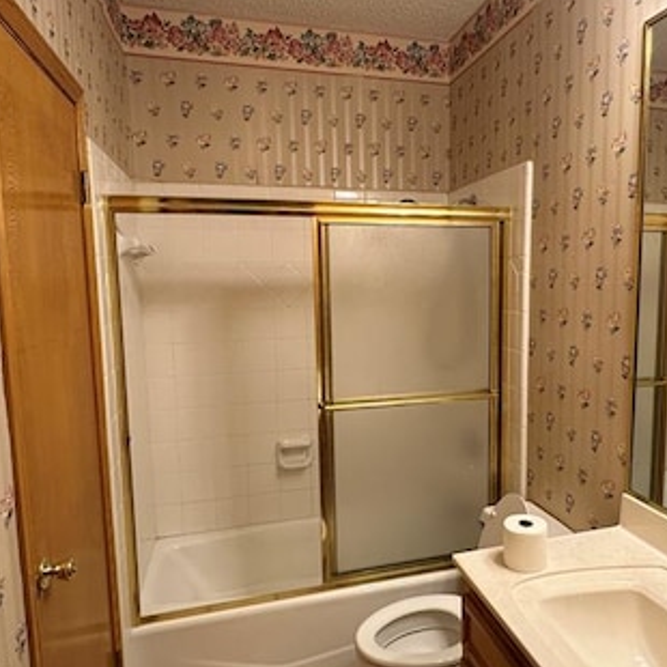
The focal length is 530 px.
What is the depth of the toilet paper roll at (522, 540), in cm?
129.7
